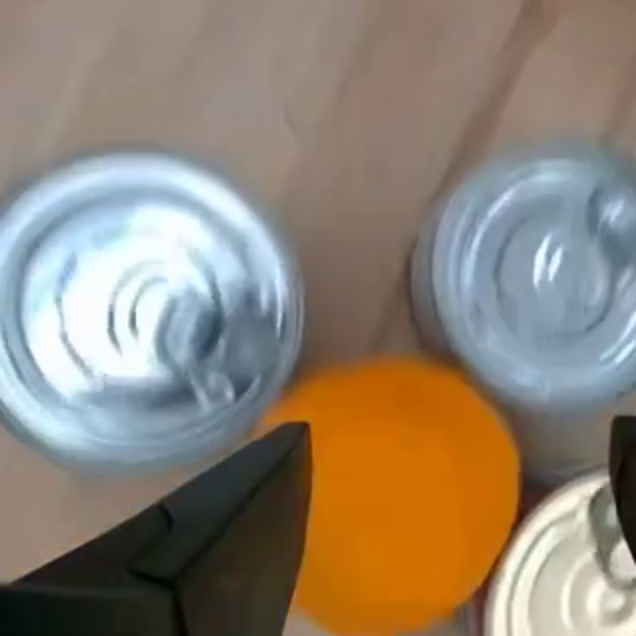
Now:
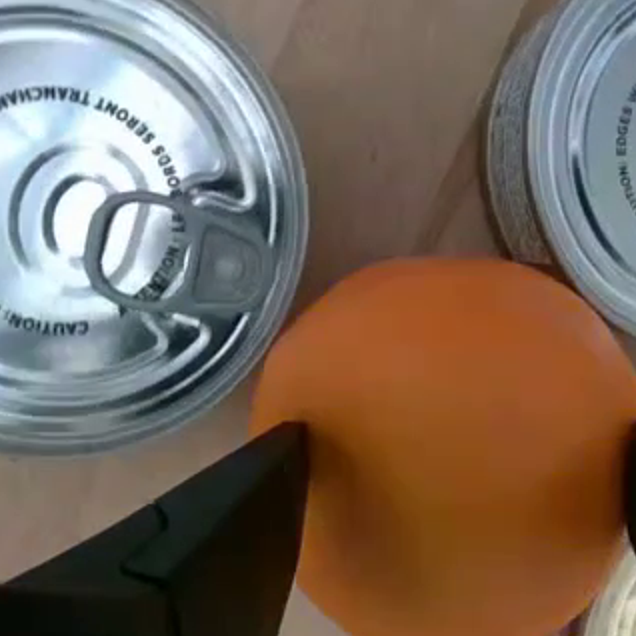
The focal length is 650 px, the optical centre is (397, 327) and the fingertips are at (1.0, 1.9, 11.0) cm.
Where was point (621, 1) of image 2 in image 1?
[491, 191]
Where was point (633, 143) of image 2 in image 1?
[505, 273]
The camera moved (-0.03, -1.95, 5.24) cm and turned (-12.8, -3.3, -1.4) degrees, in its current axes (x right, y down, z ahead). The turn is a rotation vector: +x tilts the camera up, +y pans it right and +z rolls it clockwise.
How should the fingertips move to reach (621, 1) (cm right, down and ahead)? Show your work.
In image 1: (491, 191)
Lens distortion: small
With the camera's turn undone = (491, 191) rotated by (12.8, 3.3, 1.4) degrees = (544, 30)
Shift in x = 544 - 621 = -77 px
Pixels from centre = 544 - 397 = 147 px
Depth = (focal length * move right - pixels from centre * move ahead) / shift = (650 * (-0.03) - 147 * 5.24) / (-77) = (-19.5 - 770.28) / (-77) = -789.78 / (-77) = 10.3 cm
Right of the camera = (x - centre x) * depth / focal length = (621 - 397) * 10.3 / 650 = 3.5 cm
Down from the camera = (y - centre y) * depth / focal length = (1 - 327) * 10.3 / 650 = -5.2 cm
From the fingertips = (right, down, depth) - fingertips = (3.5, -5.2, 10.3) - (1.0, 1.9, 11.0) = (2.5, -7.1, -0.7) cm
Between the fingers? no
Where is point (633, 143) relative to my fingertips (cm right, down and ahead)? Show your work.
In image 1: (505, 273)
Lens distortion: small
With the camera's turn undone = (505, 273) rotated by (12.8, 3.3, 1.4) degrees = (553, 123)
Shift in x = 553 - 633 = -80 px
Pixels from centre = 553 - 397 = 156 px
Depth = (focal length * move right - pixels from centre * move ahead) / shift = (650 * (-0.03) - 156 * 5.24) / (-80) = (-19.5 - 817.44) / (-80) = -836.94 / (-80) = 10.5 cm
Right of the camera = (x - centre x) * depth / focal length = (633 - 397) * 10.5 / 650 = 3.8 cm
Down from the camera = (y - centre y) * depth / focal length = (143 - 327) * 10.5 / 650 = -3.0 cm
From the fingertips = (right, down, depth) - fingertips = (3.8, -3.0, 10.5) - (1.0, 1.9, 11.0) = (2.8, -4.9, -0.5) cm
Between the fingers? no
